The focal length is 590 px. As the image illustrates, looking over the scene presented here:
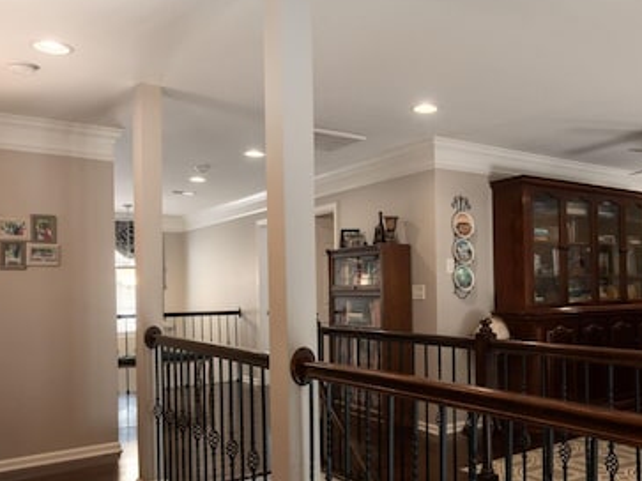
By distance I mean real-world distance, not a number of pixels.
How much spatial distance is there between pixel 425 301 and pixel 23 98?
3207mm

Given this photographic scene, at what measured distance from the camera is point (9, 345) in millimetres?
4367

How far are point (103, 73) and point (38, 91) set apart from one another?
1.93 feet

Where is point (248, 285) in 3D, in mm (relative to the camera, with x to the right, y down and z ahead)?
(-914, 610, 7993)

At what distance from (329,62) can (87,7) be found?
3.89 feet

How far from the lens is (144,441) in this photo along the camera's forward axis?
11.9ft

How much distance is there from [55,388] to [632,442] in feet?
14.0

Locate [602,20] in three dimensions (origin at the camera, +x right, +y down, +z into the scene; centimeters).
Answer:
(133, -104, 273)

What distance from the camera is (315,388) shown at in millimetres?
2113

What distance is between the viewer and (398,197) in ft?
17.7

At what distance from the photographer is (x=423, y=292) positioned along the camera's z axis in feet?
16.7

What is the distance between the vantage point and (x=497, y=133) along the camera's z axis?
4.78m

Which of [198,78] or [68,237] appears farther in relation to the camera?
[68,237]

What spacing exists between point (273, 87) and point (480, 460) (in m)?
2.75

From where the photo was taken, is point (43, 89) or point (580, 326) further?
point (580, 326)

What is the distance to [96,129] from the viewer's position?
186 inches

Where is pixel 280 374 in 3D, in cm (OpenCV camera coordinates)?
(-14, 48, 214)

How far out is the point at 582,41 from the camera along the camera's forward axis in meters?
2.98

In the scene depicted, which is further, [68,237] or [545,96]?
[68,237]

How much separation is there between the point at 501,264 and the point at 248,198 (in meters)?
3.77

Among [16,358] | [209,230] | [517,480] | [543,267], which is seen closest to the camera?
[517,480]

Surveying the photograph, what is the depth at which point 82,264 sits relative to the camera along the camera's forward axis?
15.2 feet

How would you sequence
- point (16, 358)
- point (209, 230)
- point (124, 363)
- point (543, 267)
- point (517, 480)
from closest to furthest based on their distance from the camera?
point (517, 480) → point (16, 358) → point (543, 267) → point (124, 363) → point (209, 230)
